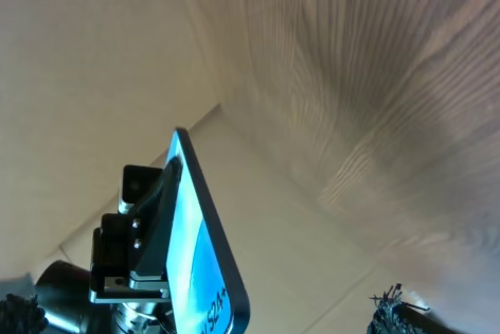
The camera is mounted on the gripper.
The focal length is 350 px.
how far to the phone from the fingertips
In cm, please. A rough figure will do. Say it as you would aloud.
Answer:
five centimetres
